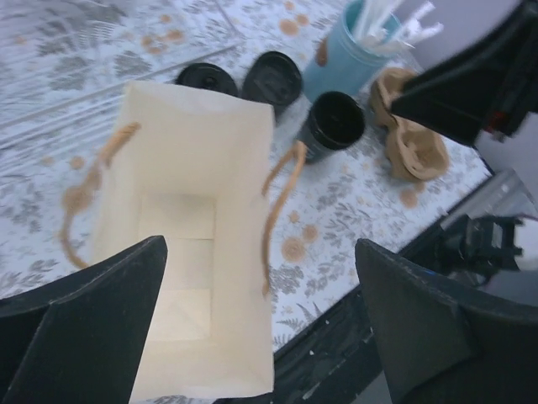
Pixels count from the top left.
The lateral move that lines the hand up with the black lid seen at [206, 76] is 8 cm to the left.
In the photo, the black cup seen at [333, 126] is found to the right of the gripper.
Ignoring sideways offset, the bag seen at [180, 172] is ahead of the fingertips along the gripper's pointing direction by 21 cm.
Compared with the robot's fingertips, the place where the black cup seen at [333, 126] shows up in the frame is higher.
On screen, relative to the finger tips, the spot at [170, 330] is lower.
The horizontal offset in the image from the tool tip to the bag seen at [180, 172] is 10 cm to the left.
